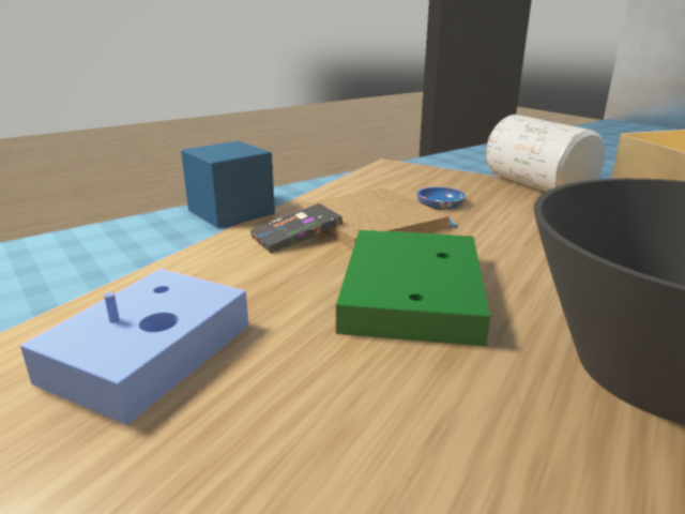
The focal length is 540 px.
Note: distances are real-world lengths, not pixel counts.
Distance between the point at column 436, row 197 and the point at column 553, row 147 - 5.1 inches
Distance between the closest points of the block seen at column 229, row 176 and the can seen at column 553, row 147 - 10.5 inches
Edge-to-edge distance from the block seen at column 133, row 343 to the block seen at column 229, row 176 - 5.3 inches
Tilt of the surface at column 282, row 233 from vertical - 80°
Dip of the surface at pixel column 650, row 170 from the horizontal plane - 90°
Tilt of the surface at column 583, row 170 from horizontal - 90°
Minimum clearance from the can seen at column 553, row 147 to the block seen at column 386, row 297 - 7.1 inches
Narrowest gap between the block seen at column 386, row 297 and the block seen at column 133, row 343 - 2.2 inches
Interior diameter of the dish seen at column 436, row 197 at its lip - 1.8 inches
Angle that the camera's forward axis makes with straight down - 65°
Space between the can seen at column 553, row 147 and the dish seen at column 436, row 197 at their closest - 3.1 inches
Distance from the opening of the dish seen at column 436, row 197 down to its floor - 0.3 inches
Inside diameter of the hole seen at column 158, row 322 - 0.8 inches
